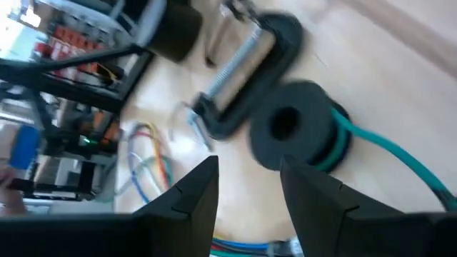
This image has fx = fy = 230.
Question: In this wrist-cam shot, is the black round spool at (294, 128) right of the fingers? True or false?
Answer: True

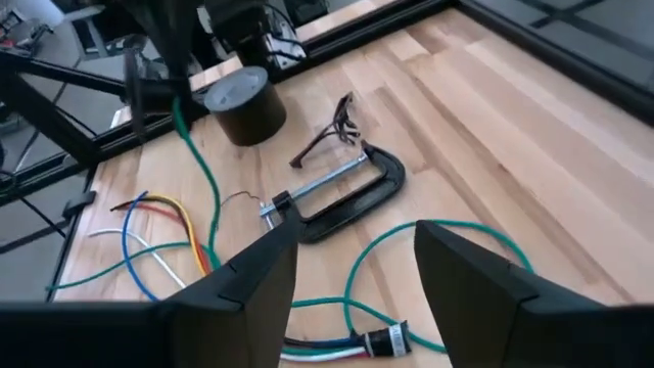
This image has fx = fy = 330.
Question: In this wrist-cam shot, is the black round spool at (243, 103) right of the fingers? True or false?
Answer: False

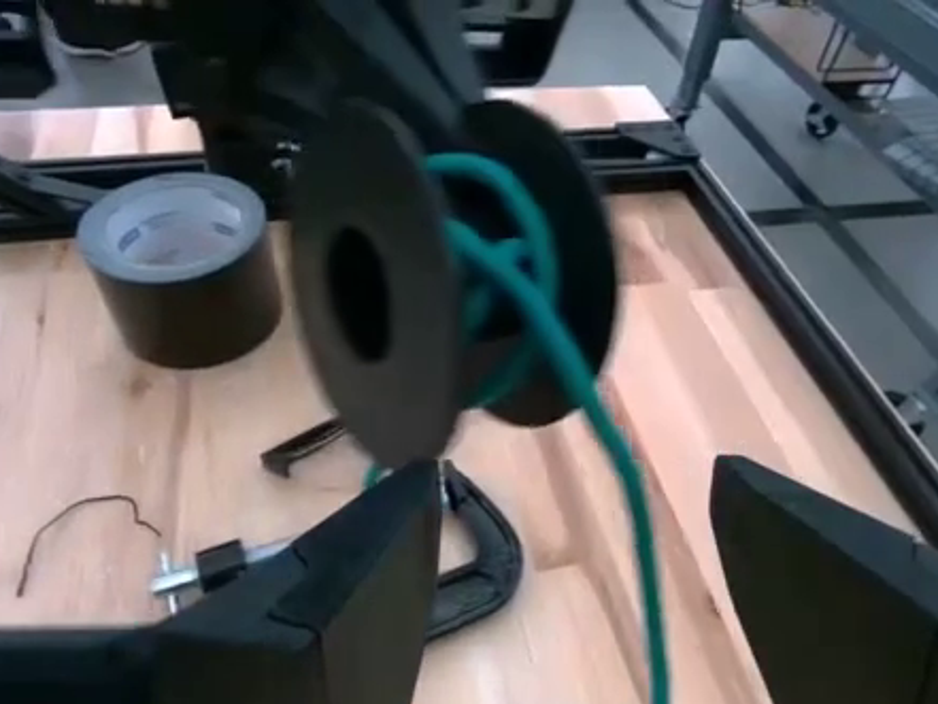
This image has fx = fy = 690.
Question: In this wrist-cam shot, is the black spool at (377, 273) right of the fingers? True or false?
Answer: False

